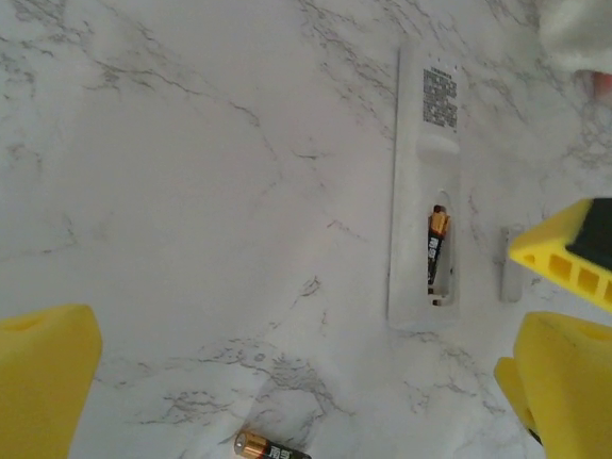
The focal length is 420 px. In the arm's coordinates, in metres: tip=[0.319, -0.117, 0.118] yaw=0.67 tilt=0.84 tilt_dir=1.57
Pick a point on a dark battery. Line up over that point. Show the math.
Dark battery: pixel (439, 222)
Where the gripper would land: (170, 289)
Offset right in the picture ~ 0.148 m
Offset up in the picture ~ 0.035 m
Picture right, in the arm's axes = (cos(yaw), sin(yaw)) = (cos(0.67), sin(0.67)) = (0.784, 0.621)
Picture up, in the arm's axes = (-sin(yaw), cos(yaw)) = (-0.621, 0.784)
Move = offset right * picture right + offset up * picture up = 0.148 * (0.784, 0.621) + 0.035 * (-0.621, 0.784) = (0.094, 0.119) m
Target = tip + move = (0.319, -0.117) + (0.094, 0.119) = (0.413, 0.002) m
Distance to move = sqrt(0.094**2 + 0.119**2) = 0.152 m
Lined up before moving (within 0.02 m)? 0.152 >= 0.02, so no
